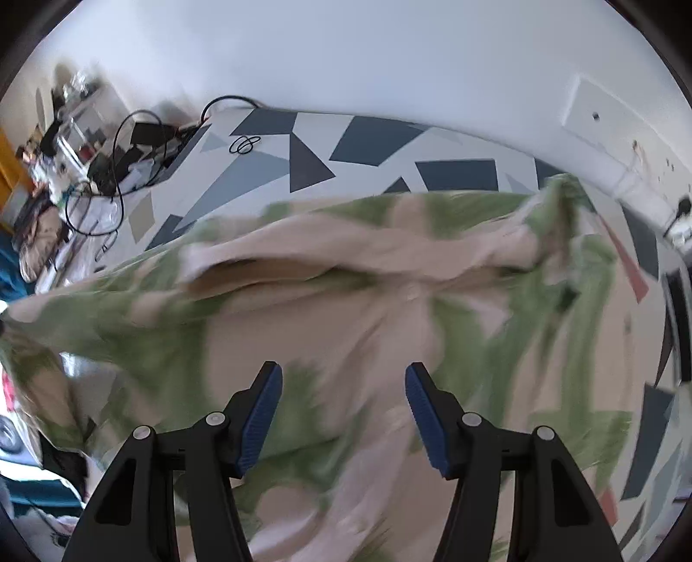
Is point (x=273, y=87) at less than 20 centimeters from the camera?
No
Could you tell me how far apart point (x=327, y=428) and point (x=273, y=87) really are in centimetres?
47.0 centimeters
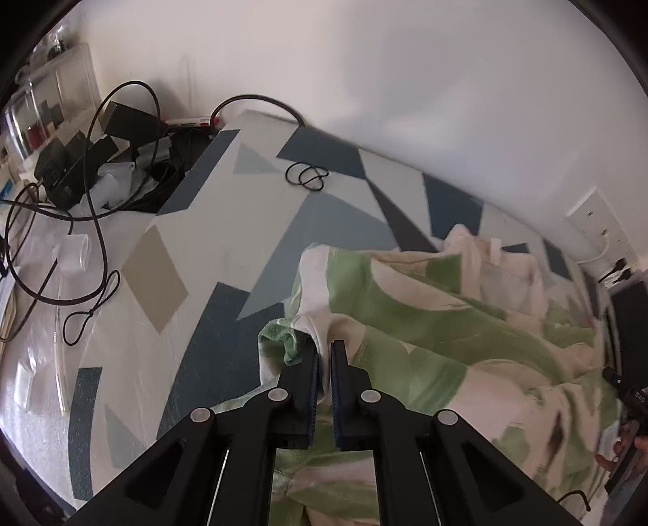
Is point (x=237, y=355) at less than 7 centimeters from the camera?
No
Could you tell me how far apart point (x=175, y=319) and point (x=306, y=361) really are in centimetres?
12.1 centimeters
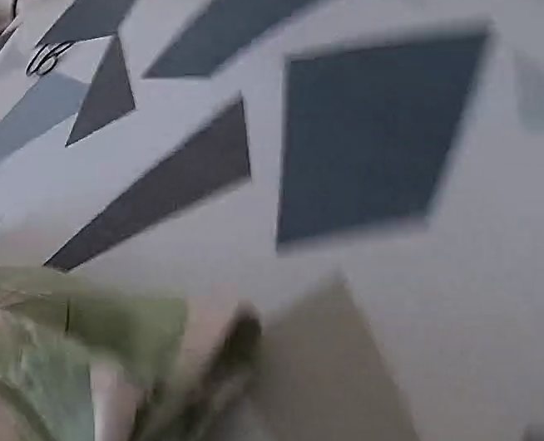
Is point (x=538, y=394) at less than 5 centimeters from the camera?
No
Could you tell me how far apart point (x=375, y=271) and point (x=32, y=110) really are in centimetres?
29.3 centimeters
